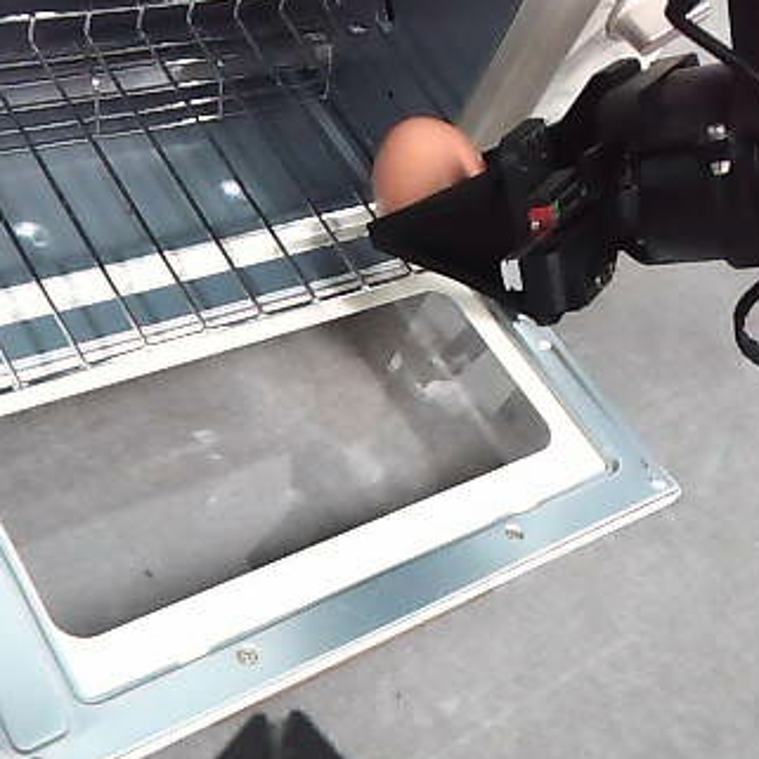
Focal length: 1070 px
1. Before I do anything, I need to know how wide the egg is. No need to be exact.
Around 4 centimetres.
2. What distance is there between the egg at (426,159) and the door at (287,627)? No need to be exact.
Around 19 centimetres.
